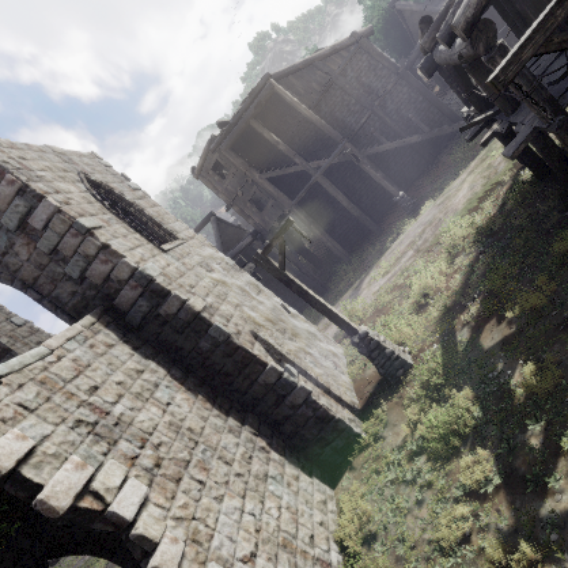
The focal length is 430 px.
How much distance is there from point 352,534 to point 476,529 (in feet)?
8.53

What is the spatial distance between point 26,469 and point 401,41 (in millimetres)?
34738

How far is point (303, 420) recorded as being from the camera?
1075 centimetres

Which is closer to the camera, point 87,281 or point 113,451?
point 113,451

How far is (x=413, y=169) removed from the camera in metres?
26.0

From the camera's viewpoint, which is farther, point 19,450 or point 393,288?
point 393,288

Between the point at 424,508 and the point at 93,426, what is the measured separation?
6.04 meters

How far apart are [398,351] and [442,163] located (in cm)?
1563

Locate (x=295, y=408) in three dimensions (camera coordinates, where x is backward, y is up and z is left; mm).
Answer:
(-10622, -3028, -315)

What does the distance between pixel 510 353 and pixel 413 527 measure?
3.94m

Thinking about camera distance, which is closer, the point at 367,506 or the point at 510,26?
the point at 367,506

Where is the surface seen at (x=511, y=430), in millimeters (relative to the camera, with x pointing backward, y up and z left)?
(-7562, -2619, -4105)

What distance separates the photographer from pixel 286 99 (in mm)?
24001

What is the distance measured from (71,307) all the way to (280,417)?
558cm

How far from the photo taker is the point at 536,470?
6.51 m

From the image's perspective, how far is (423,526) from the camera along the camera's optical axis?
7.69m

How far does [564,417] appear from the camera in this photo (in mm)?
6764

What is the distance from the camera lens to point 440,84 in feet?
101

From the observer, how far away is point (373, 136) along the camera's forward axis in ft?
84.8

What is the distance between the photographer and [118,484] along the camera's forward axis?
647 centimetres

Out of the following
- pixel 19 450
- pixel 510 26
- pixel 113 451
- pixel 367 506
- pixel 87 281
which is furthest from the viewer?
pixel 510 26

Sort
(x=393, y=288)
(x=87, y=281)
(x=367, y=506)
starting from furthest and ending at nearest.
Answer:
(x=393, y=288) → (x=87, y=281) → (x=367, y=506)

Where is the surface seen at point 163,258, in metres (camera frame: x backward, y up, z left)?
(-11.60, 0.67, 3.10)
